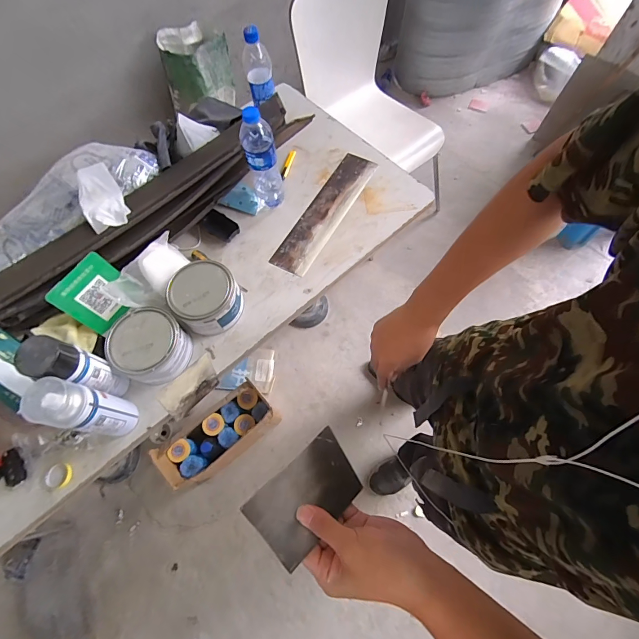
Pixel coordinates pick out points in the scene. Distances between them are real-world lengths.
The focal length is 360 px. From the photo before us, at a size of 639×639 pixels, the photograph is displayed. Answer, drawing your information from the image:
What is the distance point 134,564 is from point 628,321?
1.476m

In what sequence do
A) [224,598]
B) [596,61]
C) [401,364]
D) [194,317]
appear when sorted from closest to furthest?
[401,364]
[194,317]
[224,598]
[596,61]

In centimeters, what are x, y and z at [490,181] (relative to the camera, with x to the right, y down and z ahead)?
(84.4, -67.8, 175.4)

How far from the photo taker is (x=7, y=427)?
645mm

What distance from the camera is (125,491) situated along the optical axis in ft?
4.150

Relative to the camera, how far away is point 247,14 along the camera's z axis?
150.4 centimetres

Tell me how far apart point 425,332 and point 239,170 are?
1.802 feet

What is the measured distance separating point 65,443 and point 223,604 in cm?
86.4

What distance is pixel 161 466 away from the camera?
1.066 meters

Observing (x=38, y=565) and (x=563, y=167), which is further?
(x=38, y=565)

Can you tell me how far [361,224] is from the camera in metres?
0.817

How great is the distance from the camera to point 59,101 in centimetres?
130.3

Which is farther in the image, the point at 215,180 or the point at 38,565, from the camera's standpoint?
the point at 38,565

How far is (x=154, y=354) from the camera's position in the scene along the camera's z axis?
2.122 feet

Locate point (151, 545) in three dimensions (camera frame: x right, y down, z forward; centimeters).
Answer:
(-56.3, 76.0, 119.5)

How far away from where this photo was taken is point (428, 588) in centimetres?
30.4

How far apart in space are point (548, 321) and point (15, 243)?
968 mm

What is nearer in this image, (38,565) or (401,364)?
(401,364)

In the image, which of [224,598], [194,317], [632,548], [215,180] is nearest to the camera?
[632,548]

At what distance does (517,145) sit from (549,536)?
202.8 centimetres

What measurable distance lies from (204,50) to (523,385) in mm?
1474

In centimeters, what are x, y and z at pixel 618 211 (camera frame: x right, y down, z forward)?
(26.9, -9.7, 32.0)

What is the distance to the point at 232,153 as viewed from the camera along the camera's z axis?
78.2 cm
